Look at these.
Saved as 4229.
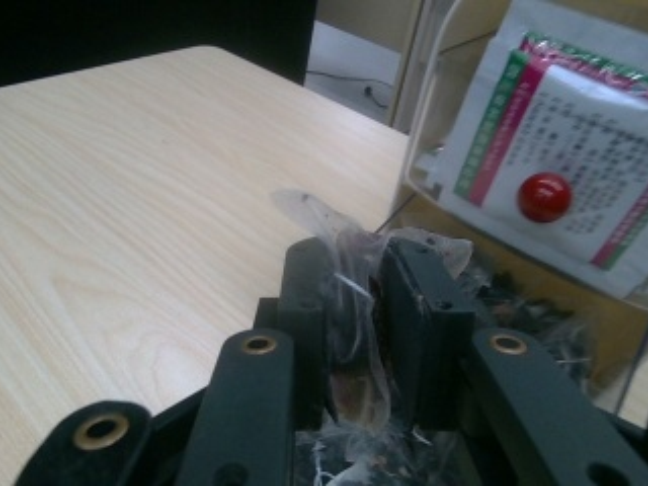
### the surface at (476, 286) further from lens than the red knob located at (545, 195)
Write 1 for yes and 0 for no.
1

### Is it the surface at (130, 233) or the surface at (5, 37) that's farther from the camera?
the surface at (5, 37)

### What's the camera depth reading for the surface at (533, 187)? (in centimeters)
15.0 centimetres

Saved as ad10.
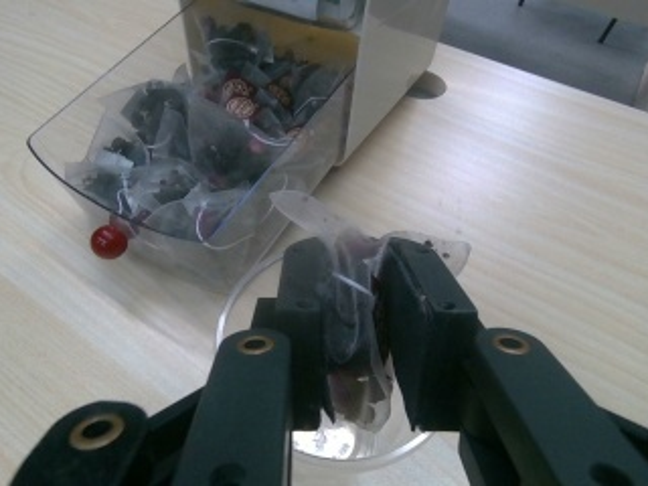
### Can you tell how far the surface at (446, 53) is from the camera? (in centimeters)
42.0 centimetres

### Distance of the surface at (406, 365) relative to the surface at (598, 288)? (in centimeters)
23.0 centimetres

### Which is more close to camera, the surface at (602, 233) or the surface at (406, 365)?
the surface at (406, 365)

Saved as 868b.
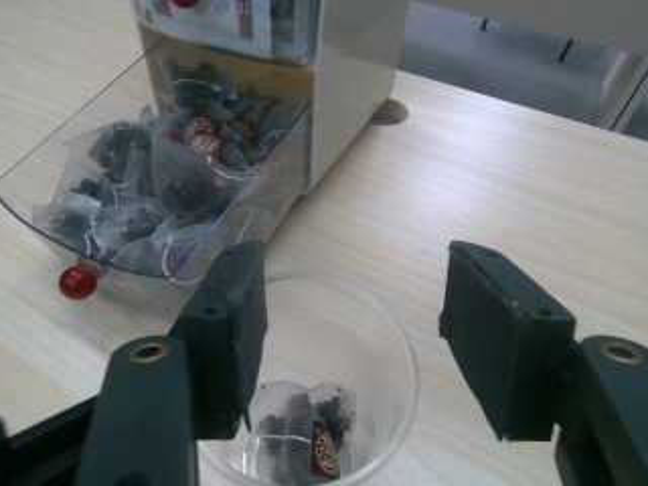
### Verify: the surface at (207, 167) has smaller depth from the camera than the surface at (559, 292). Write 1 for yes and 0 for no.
1

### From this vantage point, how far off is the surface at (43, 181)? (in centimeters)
23.7 centimetres

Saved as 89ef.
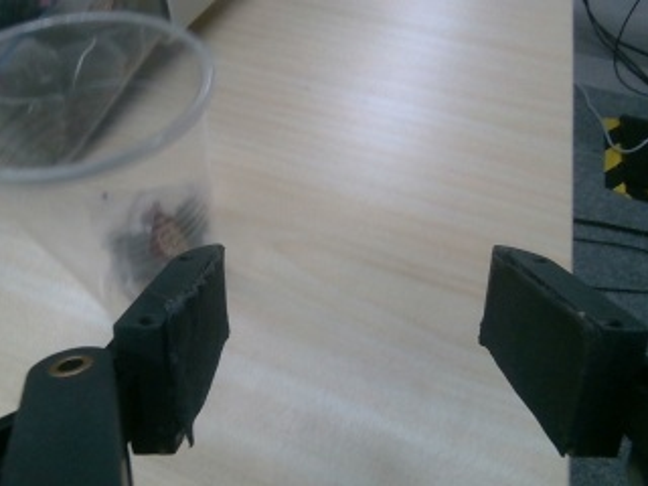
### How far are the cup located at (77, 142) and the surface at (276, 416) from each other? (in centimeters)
16.1 centimetres

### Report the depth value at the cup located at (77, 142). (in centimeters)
21.1 centimetres

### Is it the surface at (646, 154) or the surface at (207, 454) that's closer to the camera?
the surface at (207, 454)

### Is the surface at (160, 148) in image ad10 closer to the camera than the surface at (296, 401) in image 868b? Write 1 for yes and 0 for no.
0

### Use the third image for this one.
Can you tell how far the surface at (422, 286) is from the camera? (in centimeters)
27.0 centimetres

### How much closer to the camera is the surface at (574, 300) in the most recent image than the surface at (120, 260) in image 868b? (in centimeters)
13.1 centimetres

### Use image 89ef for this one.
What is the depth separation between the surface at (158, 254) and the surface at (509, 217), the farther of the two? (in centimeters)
6.2 centimetres

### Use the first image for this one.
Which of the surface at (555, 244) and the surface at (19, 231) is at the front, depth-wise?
the surface at (555, 244)

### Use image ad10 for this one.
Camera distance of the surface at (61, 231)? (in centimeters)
25.8 centimetres

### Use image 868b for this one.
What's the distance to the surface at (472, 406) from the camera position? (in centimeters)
22.2 centimetres

